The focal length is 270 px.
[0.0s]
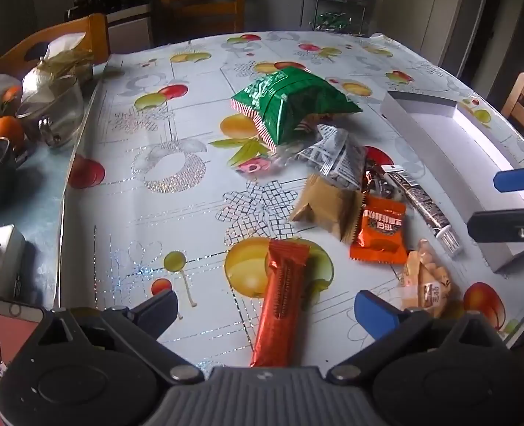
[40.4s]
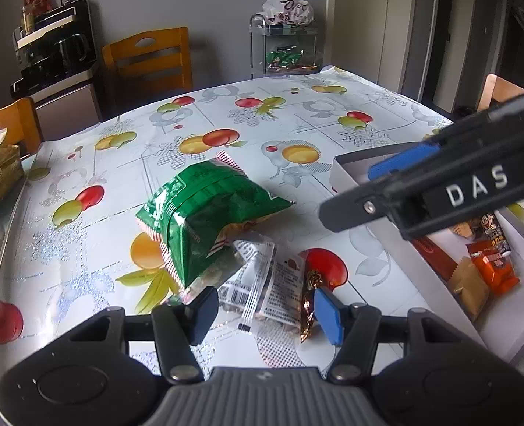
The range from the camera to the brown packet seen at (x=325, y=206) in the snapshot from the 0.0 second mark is 227 millimetres.
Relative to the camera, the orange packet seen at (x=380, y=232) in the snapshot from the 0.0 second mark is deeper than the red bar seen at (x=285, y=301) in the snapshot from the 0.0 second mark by 34 millimetres.
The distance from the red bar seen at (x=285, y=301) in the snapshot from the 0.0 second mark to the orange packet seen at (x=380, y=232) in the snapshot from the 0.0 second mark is 106 millimetres.
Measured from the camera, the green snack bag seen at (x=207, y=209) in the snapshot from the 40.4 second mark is 224 millimetres away.
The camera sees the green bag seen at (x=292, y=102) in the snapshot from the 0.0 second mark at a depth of 284 millimetres.
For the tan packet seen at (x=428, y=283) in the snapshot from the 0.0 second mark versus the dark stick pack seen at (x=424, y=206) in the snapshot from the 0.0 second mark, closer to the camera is the tan packet.
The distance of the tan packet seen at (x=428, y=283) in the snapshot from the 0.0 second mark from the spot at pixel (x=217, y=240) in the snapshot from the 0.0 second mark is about 175 millimetres.
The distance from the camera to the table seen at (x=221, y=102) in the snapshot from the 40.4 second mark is 552 millimetres.
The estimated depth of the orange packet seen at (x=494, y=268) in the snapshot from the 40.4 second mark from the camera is 206 millimetres.
